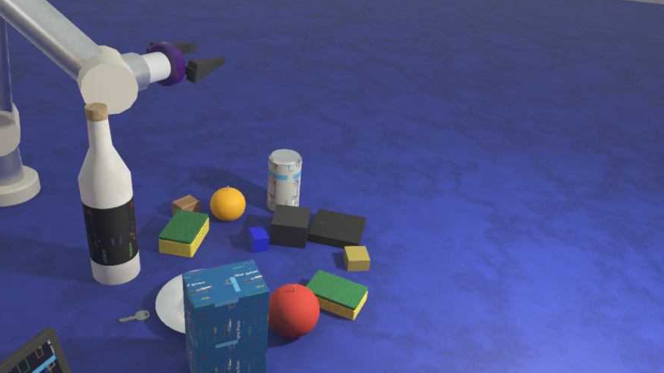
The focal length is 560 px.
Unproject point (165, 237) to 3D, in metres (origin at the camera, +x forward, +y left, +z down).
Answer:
(0.993, 0.296, 0.090)

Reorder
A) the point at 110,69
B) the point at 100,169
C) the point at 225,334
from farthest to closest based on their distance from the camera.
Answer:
1. the point at 110,69
2. the point at 100,169
3. the point at 225,334

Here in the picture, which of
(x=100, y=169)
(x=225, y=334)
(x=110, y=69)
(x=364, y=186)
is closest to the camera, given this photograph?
(x=225, y=334)

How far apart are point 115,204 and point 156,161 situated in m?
0.460

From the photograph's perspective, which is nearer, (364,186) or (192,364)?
(192,364)

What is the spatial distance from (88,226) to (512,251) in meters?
0.785

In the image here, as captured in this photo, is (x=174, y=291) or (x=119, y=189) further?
(x=174, y=291)

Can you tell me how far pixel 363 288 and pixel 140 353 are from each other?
36.1 cm

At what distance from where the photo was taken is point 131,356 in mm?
804

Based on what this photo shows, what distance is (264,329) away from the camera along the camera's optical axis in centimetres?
74.9

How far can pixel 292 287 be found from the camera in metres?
0.851

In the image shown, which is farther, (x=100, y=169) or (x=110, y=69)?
(x=110, y=69)

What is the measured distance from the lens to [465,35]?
2600 mm

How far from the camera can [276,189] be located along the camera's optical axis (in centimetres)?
112.7

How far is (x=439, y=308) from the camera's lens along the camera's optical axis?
37.47 inches

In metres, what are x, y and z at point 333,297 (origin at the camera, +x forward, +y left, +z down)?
(0.911, -0.002, 0.180)

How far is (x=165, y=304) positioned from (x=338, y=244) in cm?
34.1

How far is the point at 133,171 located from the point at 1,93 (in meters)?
0.315

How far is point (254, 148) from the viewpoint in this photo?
1407mm

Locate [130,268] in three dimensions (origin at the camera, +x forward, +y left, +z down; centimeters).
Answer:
(93.2, 33.5, 13.6)

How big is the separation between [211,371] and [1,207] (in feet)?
2.060

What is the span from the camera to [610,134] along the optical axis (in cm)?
170.5

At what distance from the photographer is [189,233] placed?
3.311 ft
